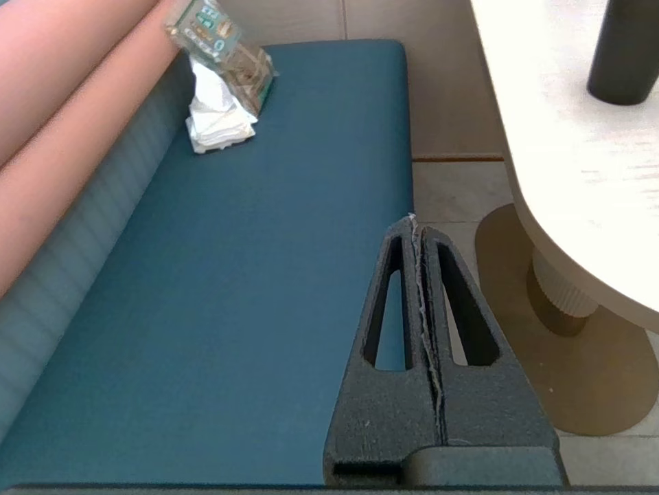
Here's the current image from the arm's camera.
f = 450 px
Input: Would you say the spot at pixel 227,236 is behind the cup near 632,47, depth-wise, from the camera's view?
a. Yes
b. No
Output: a
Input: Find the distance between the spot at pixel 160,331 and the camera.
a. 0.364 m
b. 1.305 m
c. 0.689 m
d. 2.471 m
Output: c
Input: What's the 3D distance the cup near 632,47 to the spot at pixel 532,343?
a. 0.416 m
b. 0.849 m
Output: b
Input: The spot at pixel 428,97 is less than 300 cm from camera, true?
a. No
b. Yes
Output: b
